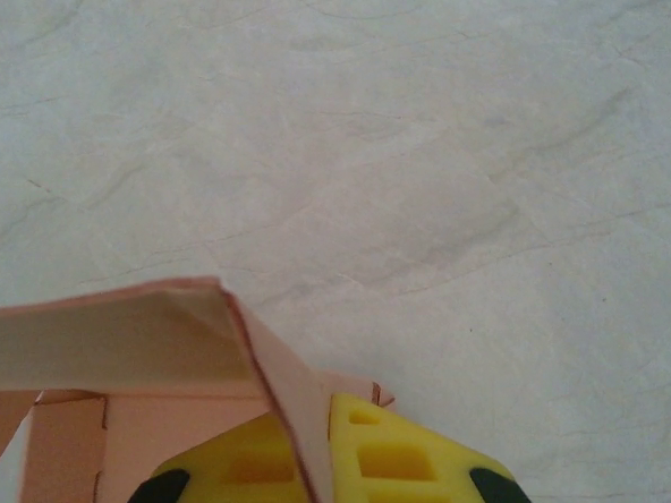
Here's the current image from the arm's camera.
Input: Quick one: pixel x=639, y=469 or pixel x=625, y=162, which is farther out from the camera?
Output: pixel x=625, y=162
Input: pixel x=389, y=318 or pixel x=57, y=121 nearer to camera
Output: pixel x=389, y=318
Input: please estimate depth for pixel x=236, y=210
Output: 9.8 inches
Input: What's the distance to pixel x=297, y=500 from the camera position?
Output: 2.3 inches
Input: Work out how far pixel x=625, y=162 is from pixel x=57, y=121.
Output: 13.2 inches
